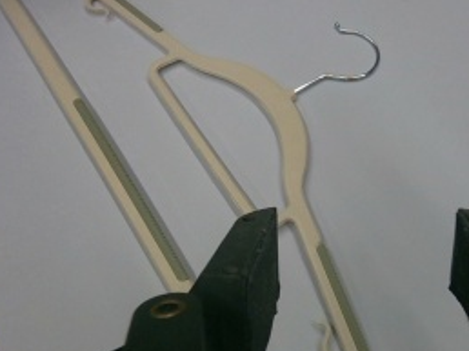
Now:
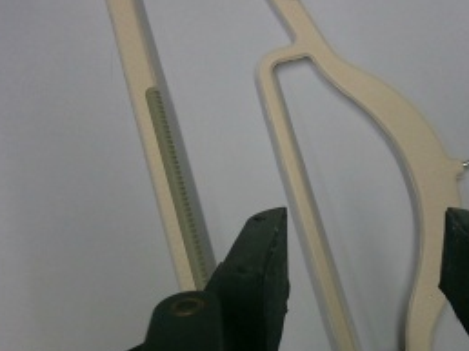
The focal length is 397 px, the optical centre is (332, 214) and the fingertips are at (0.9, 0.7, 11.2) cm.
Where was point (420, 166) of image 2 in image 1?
[268, 100]
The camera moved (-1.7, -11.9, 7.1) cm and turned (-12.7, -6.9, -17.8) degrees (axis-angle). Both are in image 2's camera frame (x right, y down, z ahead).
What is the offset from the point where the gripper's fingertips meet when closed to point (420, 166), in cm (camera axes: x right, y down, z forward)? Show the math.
Same point in image 1: (268, 100)
Lens distortion: small
Corrected for the turn = (268, 100) rotated by (12.7, 6.9, 17.8) degrees = (368, -9)
Parallax in y = -9 − 166 = -175 px
Pixels from centre = -9 − 214 = -223 px
Depth = (focal length × move down − pixels from centre × move ahead) / parallax = (397 × (-11.9) − (-223) × 7.1) / (-175) = (-4724.3 − (-1583.3)) / (-175) = -3141 / (-175) = 17.9 cm
Right of the camera = (x − centre x) × depth / focal length = (420 − 332) × 17.9 / 397 = 4.0 cm
Down from the camera = (y − centre y) × depth / focal length = (166 − 214) × 17.9 / 397 = -2.2 cm
Offset = (right, down, depth) − fingertips = (4.0, -2.2, 17.9) − (0.9, 0.7, 11.2) = (3.1, -2.9, 6.7) cm
Between the fingers? no
